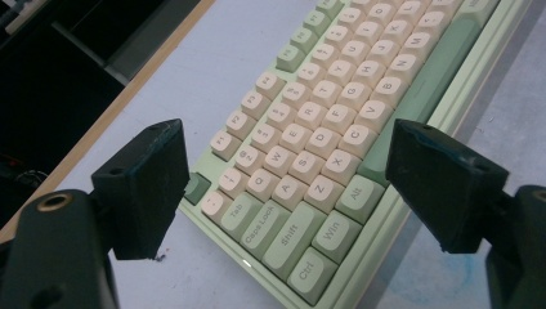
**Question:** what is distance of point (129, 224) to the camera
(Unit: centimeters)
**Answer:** 7.3 centimeters

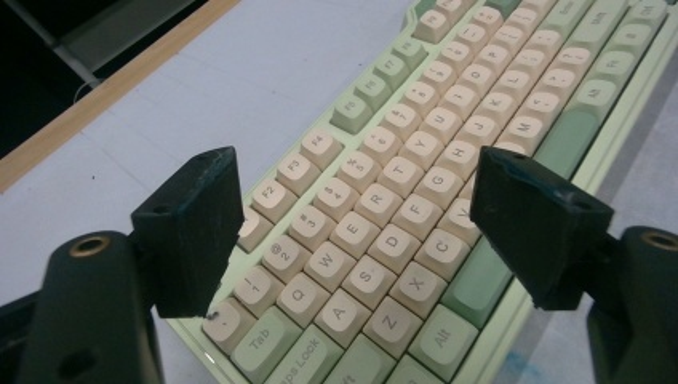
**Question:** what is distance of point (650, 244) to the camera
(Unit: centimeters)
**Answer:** 6.8 centimeters

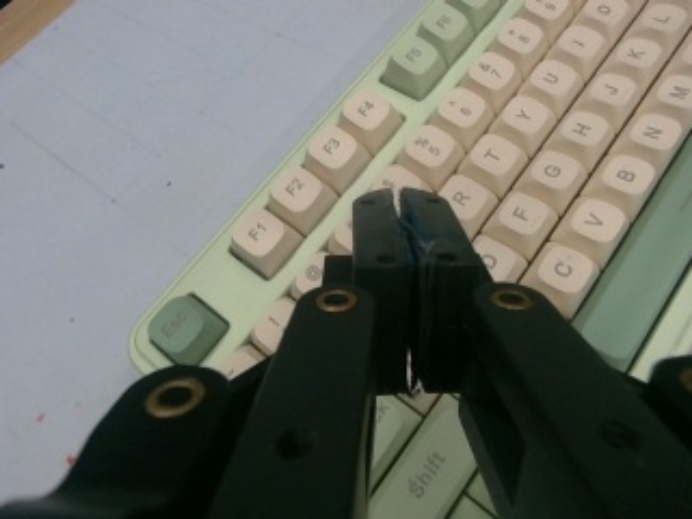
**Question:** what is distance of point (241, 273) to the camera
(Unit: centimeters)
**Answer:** 15.8 centimeters

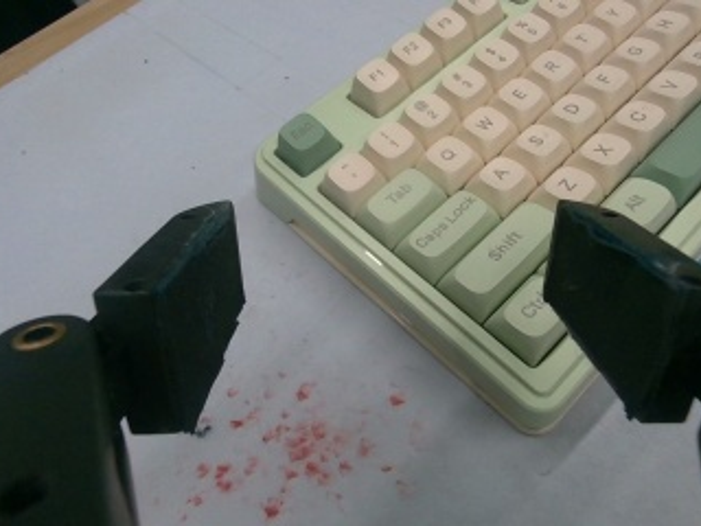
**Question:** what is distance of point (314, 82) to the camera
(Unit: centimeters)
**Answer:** 25.2 centimeters

